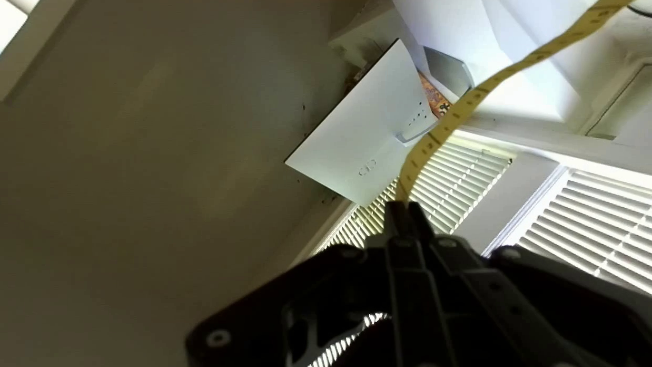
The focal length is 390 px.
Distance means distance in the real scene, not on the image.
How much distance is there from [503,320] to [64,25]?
6.228 feet

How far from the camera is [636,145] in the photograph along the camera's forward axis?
27.54 inches

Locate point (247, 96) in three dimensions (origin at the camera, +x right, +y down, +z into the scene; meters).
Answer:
(-0.348, -0.384, 1.718)

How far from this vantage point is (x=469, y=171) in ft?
3.579

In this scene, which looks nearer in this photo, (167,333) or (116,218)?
(116,218)

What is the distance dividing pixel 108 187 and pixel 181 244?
15.77 inches

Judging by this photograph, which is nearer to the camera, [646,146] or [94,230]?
[646,146]

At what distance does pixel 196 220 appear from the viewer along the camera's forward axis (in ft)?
5.939

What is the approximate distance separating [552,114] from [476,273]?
87.5 cm

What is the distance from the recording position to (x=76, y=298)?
1.764 meters

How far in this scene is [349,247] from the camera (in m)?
0.121

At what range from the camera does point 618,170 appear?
0.672 m

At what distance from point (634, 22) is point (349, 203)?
3.486ft

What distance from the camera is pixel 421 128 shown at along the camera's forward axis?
110.4cm

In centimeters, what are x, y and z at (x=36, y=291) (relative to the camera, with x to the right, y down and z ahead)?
(-127.6, 47.7, 171.8)

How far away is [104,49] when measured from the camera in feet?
5.142

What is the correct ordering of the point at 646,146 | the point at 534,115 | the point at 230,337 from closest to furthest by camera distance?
the point at 230,337 < the point at 646,146 < the point at 534,115
